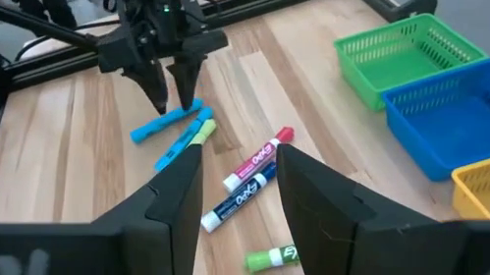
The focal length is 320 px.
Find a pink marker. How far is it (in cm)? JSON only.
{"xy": [248, 168], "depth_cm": 40.1}
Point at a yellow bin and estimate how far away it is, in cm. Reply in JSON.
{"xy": [488, 181], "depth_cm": 32.4}
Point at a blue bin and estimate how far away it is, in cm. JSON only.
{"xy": [456, 109], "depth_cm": 41.2}
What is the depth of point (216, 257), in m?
0.35
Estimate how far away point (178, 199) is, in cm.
6.7
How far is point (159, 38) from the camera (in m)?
0.39
